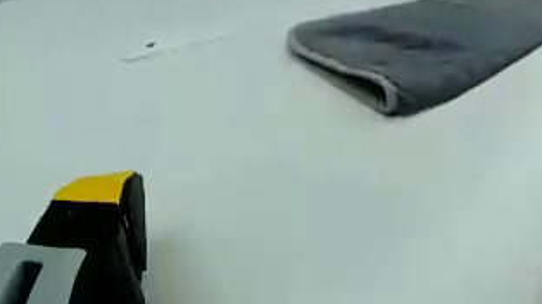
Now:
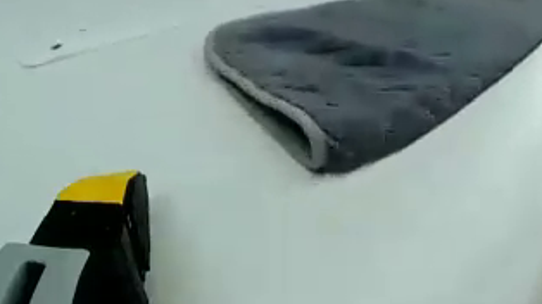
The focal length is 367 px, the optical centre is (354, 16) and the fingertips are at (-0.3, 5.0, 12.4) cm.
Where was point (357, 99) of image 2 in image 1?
[415, 68]
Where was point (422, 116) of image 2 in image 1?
[462, 79]
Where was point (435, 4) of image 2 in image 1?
[469, 6]
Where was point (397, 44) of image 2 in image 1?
[441, 34]
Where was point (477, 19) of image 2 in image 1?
[503, 17]
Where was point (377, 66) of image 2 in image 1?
[427, 49]
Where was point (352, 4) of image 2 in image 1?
[403, 7]
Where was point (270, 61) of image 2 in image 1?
[345, 47]
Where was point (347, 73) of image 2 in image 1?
[406, 53]
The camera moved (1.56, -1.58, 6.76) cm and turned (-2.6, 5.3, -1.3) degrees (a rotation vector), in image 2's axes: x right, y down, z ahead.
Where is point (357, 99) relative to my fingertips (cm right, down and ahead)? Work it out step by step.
Same point in image 1: (415, 68)
Lens distortion: small
Corrected for the turn = (415, 68) rotated by (2.6, -5.3, 1.3) degrees = (379, 52)
Disparity in y = 52 − 99 = -47 px
Pixels from centre = 52 − 16 = 36 px
Depth = (focal length × move down − pixels from centre × move ahead) ÷ disparity = (367 × (-1.58) − 36 × 6.76) ÷ (-47) = (-579.86 − 243.36) ÷ (-47) = -823.22 ÷ (-47) = 17.5 cm
Right of the camera = (x − centre x) × depth ÷ focal length = (357 − 354) × 17.5 ÷ 367 = 0.1 cm
Down from the camera = (y − centre y) × depth ÷ focal length = (99 − 16) × 17.5 ÷ 367 = 4.0 cm
From the fingertips = (right, down, depth) − fingertips = (0.1, 4.0, 17.5) − (-0.3, 5.0, 12.4) = (0.4, -1.0, 5.1) cm
If I closed now, would that point be between the fingertips? no
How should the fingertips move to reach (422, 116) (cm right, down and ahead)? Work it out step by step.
Same point in image 1: (462, 79)
Lens distortion: small
Corrected for the turn = (462, 79) rotated by (2.6, -5.3, 1.3) degrees = (424, 63)
Disparity in y = 63 − 116 = -53 px
Pixels from centre = 63 − 16 = 47 px
Depth = (focal length × move down − pixels from centre × move ahead) ÷ disparity = (367 × (-1.58) − 47 × 6.76) ÷ (-53) = (-579.86 − 317.72) ÷ (-53) = -897.58 ÷ (-53) = 16.9 cm
Right of the camera ≈ 3.3 cm
Down from the camera ≈ 4.8 cm
From the fingertips = (right, down, depth) − fingertips = (3.3, 4.8, 16.9) − (-0.3, 5.0, 12.4) = (3.6, -0.2, 4.5) cm
If I closed now, would that point be between the fingertips? no
